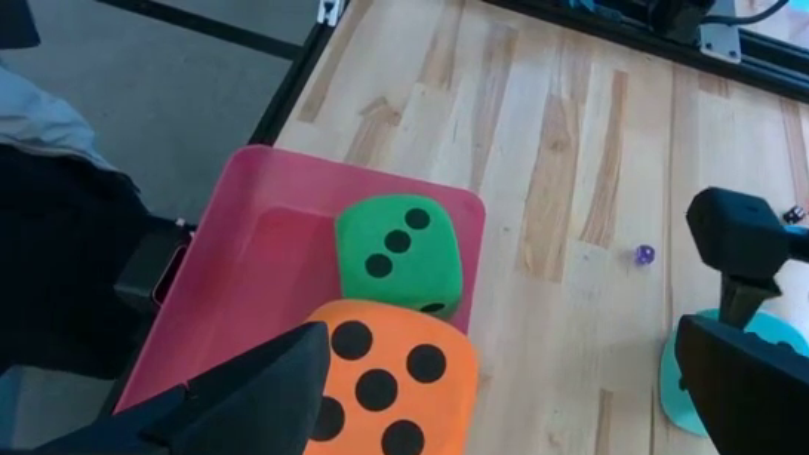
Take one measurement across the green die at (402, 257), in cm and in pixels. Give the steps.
Actual size ≈ 7.8 cm
Edge pixels: (338, 262), (460, 254)
Apparent size = √((460 - 338)² + (262 - 254)²) = 122 px
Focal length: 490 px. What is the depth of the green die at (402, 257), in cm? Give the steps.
Depth = focal length · actual size / apparent size = 490 · 7.8 / 122 = 31.3 cm
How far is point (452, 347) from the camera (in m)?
0.210
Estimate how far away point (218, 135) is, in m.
1.329
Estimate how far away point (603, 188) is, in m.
0.469
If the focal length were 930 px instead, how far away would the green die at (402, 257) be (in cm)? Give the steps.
Depth = focal length · actual size / apparent size = 930 · 7.8 / 122 = 59.5 cm
